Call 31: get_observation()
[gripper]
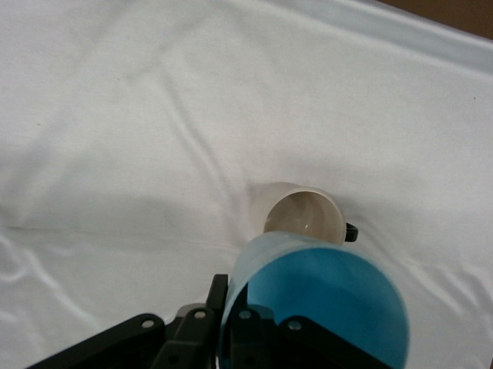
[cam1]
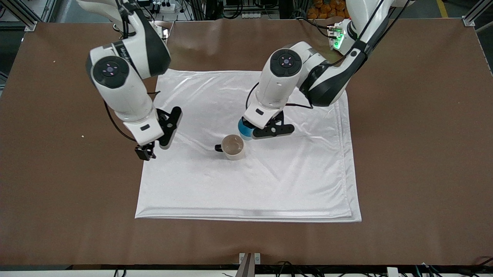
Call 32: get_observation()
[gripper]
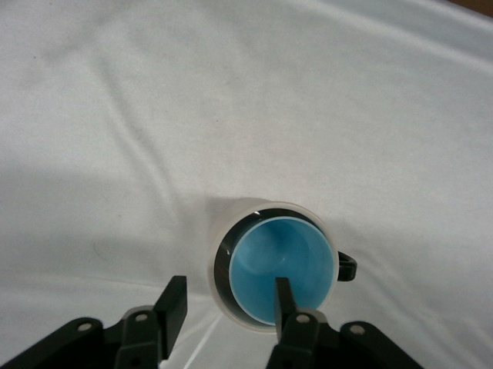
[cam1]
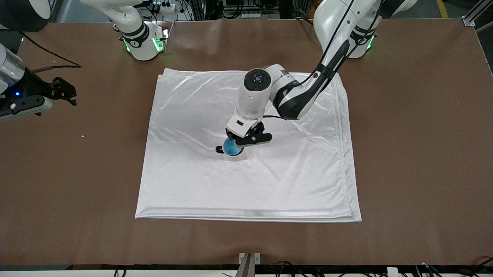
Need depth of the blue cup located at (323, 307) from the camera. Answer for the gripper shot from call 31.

18.8 cm.

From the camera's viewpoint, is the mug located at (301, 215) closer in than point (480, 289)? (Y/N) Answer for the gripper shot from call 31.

Y.

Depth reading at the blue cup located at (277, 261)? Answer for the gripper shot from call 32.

27.5 cm.

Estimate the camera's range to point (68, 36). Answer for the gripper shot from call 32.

25.6 cm.

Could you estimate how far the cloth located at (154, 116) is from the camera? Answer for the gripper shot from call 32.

27.0 cm.

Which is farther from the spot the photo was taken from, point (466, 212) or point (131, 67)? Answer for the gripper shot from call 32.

Point (466, 212).

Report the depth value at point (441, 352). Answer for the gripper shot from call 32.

33.2 cm.

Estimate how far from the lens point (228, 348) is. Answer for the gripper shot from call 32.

29.1 cm.

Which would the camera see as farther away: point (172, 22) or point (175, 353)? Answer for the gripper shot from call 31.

Point (172, 22).

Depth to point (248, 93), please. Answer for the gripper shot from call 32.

28.3 cm.

